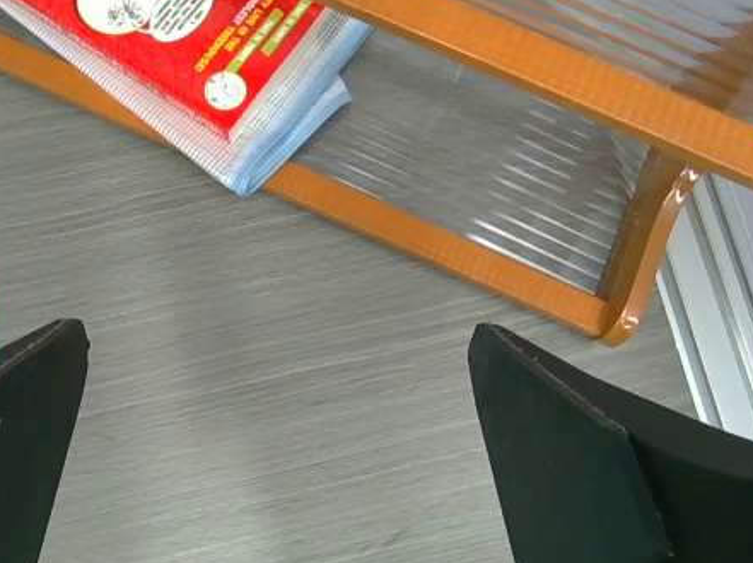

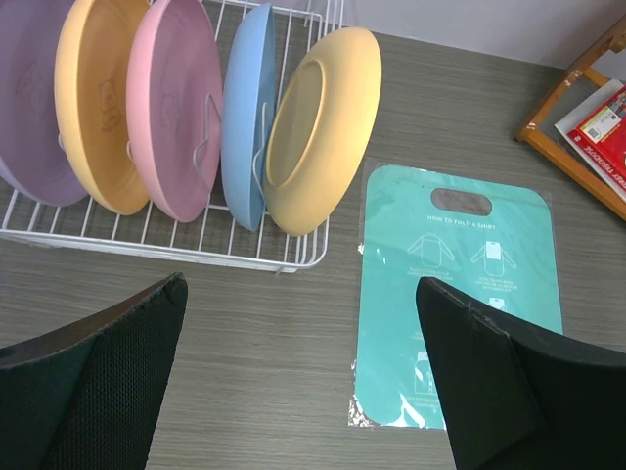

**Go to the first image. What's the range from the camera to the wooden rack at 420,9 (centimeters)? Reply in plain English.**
The depth is 25.8 centimeters.

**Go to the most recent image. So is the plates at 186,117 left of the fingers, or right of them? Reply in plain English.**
My answer: left.

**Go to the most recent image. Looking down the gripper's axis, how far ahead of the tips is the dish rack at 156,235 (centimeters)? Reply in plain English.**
18.8 centimeters from the fingertips.

